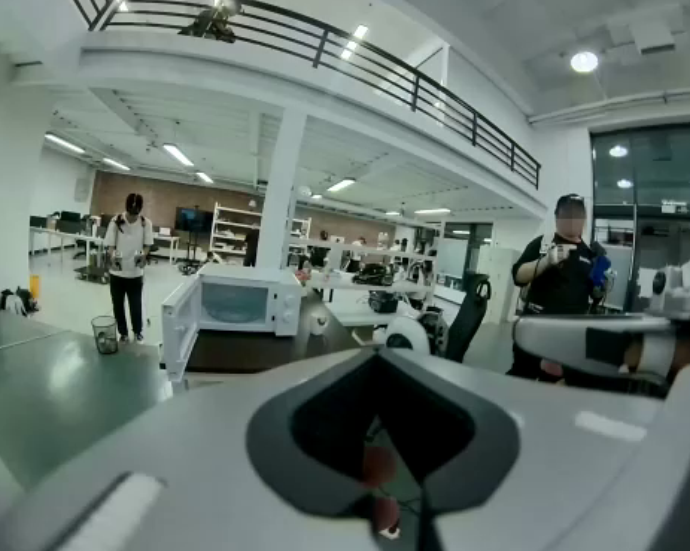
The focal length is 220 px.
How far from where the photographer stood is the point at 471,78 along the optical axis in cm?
263.3

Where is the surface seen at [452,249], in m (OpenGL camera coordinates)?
(3.047, 0.701, -5.900)

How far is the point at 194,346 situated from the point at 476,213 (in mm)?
6107

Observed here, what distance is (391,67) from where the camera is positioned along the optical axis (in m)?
2.101

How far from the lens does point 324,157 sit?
340.9 cm

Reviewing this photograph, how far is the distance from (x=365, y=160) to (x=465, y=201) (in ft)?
9.297

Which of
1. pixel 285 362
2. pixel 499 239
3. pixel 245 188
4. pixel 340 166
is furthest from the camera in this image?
pixel 245 188

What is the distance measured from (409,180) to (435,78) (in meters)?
1.902

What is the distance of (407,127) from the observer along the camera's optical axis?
2.041 m

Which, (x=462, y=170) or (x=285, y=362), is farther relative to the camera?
(x=462, y=170)

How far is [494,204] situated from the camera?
4.302 meters

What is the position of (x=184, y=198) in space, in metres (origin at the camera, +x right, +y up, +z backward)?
(-4.367, 1.902, -5.261)

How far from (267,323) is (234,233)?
5.567 meters

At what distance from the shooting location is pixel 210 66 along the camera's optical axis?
131.9 centimetres

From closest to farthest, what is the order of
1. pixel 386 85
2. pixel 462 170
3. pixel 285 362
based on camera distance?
pixel 285 362
pixel 386 85
pixel 462 170

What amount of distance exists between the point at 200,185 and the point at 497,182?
682.3cm

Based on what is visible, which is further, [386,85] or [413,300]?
[413,300]

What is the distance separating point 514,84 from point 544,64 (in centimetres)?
73.1

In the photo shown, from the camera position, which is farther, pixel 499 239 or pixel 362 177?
pixel 499 239

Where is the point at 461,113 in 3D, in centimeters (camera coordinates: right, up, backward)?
(162.1, 230.6, -243.5)

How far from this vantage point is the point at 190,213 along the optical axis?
529.9 cm

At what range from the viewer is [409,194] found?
484.8cm

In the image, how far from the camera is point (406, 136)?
2068 mm
